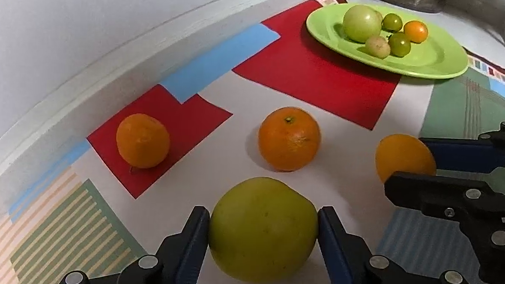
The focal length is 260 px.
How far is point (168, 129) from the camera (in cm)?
20.8
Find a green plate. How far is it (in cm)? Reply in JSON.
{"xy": [438, 58], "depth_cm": 26.6}
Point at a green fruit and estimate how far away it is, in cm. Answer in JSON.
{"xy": [400, 44], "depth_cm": 25.5}
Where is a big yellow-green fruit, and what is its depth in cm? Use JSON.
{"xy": [262, 228], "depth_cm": 9.9}
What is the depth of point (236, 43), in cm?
28.5
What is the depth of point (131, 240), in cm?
14.5
